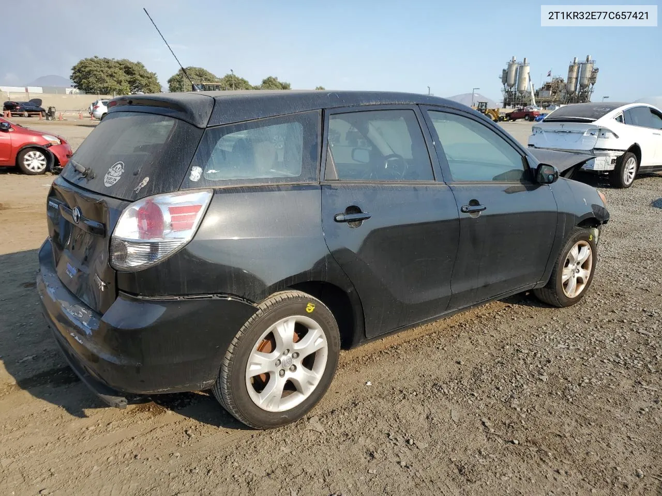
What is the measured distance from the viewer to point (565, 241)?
4.20 m

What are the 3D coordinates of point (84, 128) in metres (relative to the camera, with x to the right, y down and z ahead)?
(-13.64, -6.61, 28.00)

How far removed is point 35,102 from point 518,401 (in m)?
52.4

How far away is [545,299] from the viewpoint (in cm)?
446

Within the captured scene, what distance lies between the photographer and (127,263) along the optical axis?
2.25m

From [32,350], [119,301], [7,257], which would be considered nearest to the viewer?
[119,301]

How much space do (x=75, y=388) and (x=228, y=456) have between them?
3.90 ft

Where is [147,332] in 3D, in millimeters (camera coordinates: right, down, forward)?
(-813, 375, 2248)

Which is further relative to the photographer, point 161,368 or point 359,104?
point 359,104

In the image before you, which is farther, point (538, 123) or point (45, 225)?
point (538, 123)

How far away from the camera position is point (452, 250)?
330 cm

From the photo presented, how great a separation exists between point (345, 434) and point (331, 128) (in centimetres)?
168

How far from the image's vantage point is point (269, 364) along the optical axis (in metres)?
2.61

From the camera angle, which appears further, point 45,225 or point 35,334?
point 45,225

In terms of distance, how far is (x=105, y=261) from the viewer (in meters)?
2.34

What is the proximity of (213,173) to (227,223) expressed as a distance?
0.26 metres

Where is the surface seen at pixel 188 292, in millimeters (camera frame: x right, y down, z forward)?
(-646, 200, 2299)

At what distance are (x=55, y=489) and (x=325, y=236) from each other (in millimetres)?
1711

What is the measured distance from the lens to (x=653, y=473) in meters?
2.44

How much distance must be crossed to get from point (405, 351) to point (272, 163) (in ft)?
5.84

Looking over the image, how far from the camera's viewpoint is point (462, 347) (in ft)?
12.2

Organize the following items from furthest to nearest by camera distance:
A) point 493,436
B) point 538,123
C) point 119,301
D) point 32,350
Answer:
point 538,123 > point 32,350 > point 493,436 > point 119,301

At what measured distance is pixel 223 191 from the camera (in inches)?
95.3
